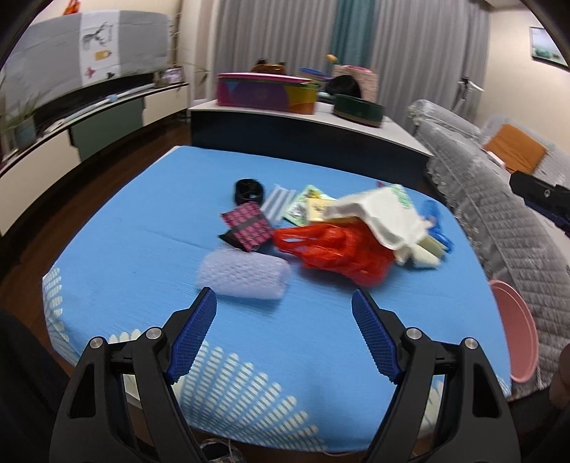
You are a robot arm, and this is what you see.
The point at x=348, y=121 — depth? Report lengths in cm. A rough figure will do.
47 centimeters or so.
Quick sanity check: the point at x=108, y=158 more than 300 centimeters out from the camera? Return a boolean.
false
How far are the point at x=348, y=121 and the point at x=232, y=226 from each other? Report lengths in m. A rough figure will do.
It comes to 0.41 meters.
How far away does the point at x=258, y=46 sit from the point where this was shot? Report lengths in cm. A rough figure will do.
Roughly 161 centimeters from the viewpoint.
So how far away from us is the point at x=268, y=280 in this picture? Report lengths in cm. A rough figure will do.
Close to 19 centimeters.
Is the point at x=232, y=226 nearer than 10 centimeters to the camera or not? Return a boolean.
false
